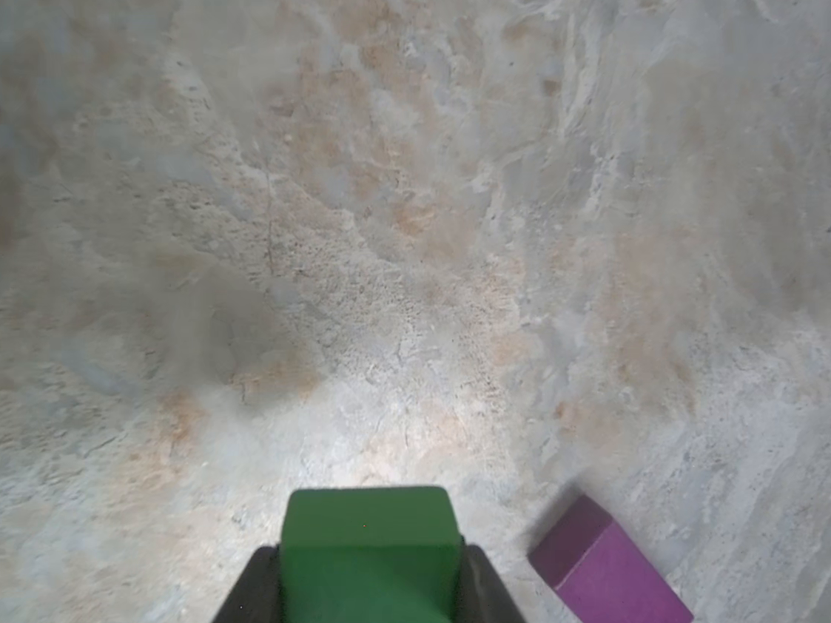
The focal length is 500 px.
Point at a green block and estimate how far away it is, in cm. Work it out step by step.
Location: (371, 545)
Opposite edges: (282, 595), (455, 590)
Apparent size = √((455 − 282)² + (595 − 590)²) = 173 px
Real size ≈ 2.8 cm
Distance from the camera = focal length × real size ÷ apparent size = 500 × 2.8 ÷ 173 = 8.1 cm
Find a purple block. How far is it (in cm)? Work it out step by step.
Location: (587, 558)
Opposite edges: (578, 617), (645, 557)
Apparent size = √((645 − 578)² + (617 − 557)²) = 90 px
Real size ≈ 2.8 cm
Distance from the camera = focal length × real size ÷ apparent size = 500 × 2.8 ÷ 90 = 15.6 cm
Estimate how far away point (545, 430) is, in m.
0.16
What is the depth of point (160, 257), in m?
0.12
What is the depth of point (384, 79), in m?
0.12
